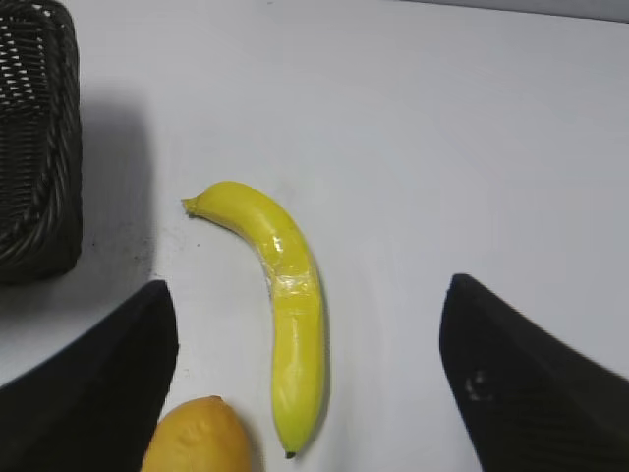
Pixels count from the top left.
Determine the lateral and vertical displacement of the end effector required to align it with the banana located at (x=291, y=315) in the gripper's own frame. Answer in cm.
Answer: Left 1.0 cm / down 10.3 cm.
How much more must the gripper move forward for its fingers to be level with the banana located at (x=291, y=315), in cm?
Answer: About 14.5 cm.
